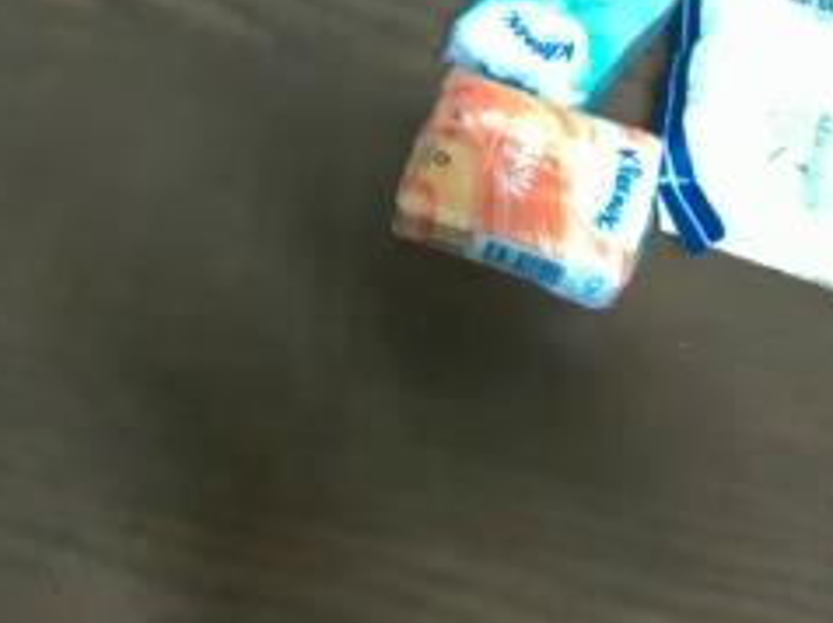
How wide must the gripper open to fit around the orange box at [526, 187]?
Approx. 3 inches
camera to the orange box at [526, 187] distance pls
Approx. 14 inches
